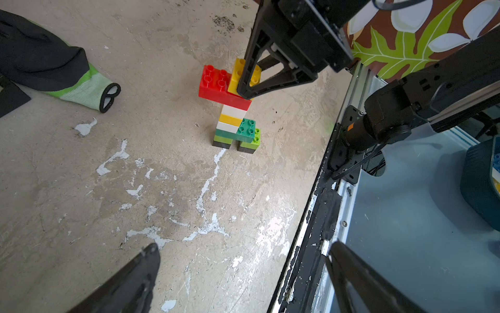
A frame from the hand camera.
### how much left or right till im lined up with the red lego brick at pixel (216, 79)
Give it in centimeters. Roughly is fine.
From here, 4 cm to the left.

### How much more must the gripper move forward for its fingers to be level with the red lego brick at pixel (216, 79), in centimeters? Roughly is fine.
16 cm ahead.

